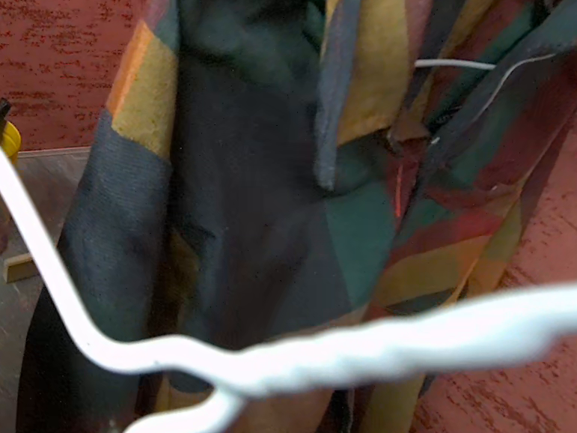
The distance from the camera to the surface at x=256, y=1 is 7.0 inches.
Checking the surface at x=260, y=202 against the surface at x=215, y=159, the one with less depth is the surface at x=215, y=159.
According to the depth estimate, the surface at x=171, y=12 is 5.9 inches from the camera.
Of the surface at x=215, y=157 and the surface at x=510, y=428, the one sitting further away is the surface at x=510, y=428.
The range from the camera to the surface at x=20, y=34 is 24.1 inches.
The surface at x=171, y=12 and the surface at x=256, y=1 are 1.5 inches apart.
